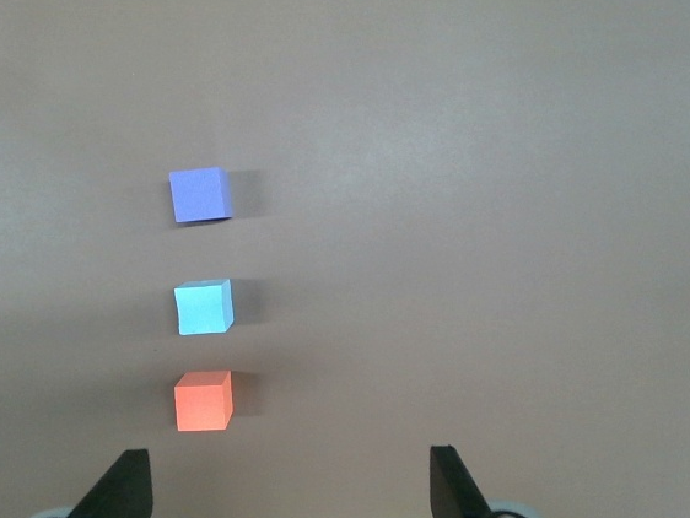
If you read the photo like a line of English text, does the orange block at column 203, row 392 come before or after the middle? Before.
Which way, left or right, should the orange block at column 203, row 392 be pushed, as seen from the camera, to bring it to the middle of the picture? Right.
If someone viewed this photo upside down, would the orange block at column 203, row 392 look higher than the blue block at column 205, row 312 to them? Yes.
